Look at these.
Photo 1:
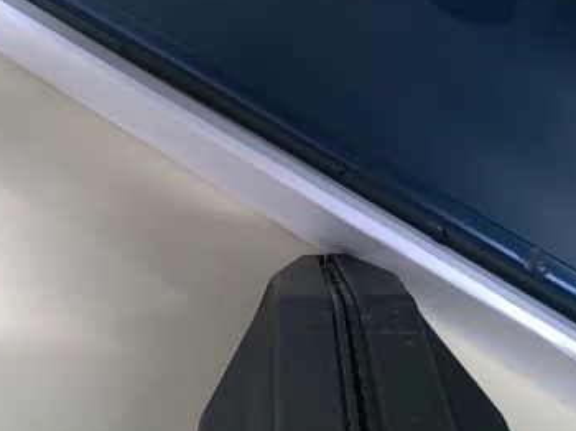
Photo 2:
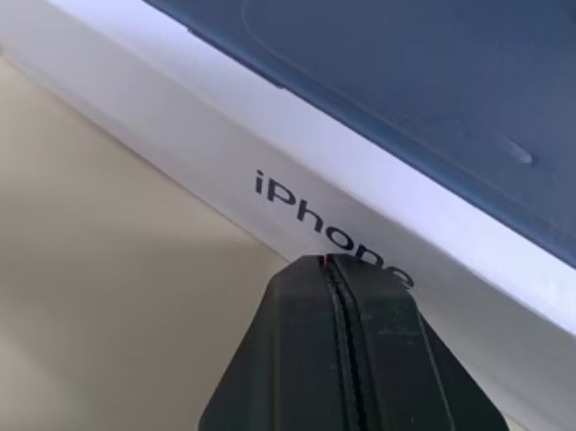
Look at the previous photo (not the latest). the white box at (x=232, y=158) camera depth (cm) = 9.1
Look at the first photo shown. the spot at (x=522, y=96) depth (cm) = 9.5
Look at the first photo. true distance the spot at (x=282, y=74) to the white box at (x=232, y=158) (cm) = 1.4
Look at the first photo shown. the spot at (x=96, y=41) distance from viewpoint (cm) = 9.3
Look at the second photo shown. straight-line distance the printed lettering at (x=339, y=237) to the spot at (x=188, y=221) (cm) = 3.6
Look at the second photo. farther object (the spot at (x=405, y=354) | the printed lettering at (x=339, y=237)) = printed lettering at (x=339, y=237)
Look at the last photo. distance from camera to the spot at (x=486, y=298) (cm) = 8.2
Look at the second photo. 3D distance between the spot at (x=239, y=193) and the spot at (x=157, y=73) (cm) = 2.4
